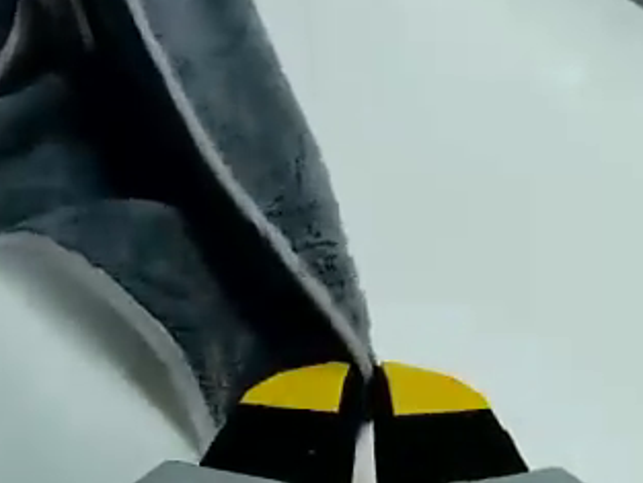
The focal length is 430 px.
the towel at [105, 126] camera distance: 16.1 cm
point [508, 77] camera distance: 28.0 cm
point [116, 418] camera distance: 11.9 cm
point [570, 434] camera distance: 13.6 cm
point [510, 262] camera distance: 18.1 cm
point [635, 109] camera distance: 29.7 cm
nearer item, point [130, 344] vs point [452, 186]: point [130, 344]
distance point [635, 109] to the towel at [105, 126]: 39.7 cm
